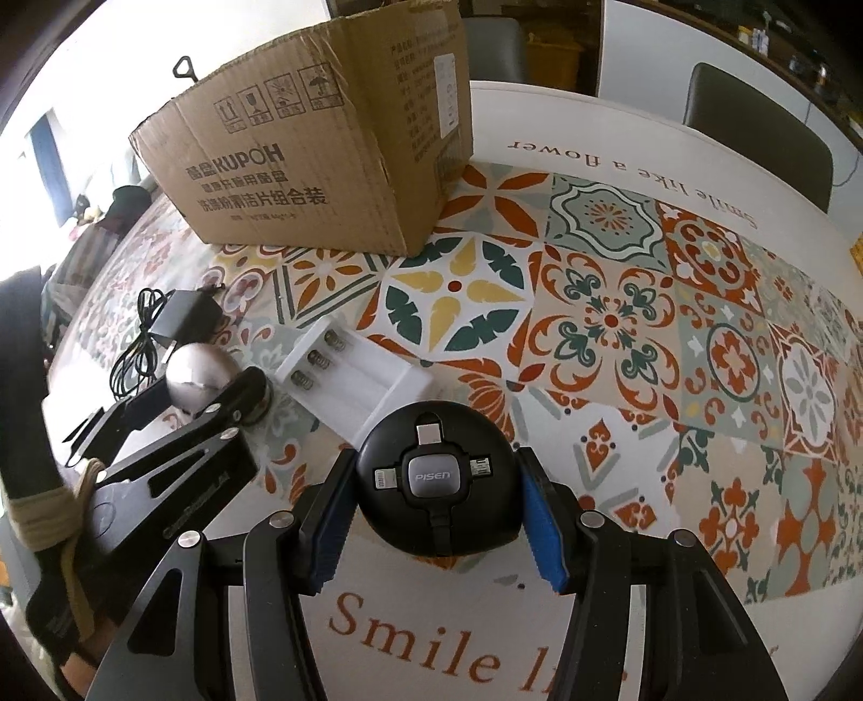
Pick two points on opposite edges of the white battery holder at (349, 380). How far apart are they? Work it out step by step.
True span: about 4.7 cm
Edge pixels: (324, 423), (382, 347)
Span in pixels = sqrt((382 - 324)^2 + (423 - 347)^2) = 96 px
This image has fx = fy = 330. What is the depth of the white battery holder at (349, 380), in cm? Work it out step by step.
Distance from the camera = focal length * true span / span in pixels = 330 * 4.7 / 96 = 16.2 cm
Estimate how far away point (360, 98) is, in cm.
10.2
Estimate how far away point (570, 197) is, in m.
0.215
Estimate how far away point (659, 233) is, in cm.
19.2
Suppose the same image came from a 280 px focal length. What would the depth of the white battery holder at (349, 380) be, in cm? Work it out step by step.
Distance from the camera = focal length * true span / span in pixels = 280 * 4.7 / 96 = 13.7 cm
